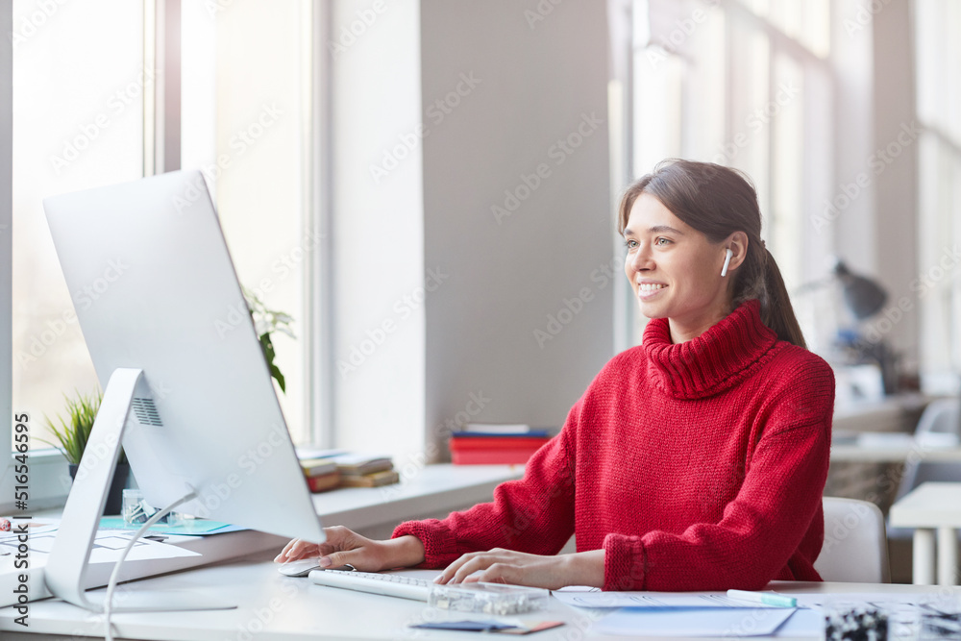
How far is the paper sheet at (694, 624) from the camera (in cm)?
289.5
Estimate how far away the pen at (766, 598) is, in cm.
299.0
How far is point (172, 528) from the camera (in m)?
3.41
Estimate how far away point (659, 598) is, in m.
3.01
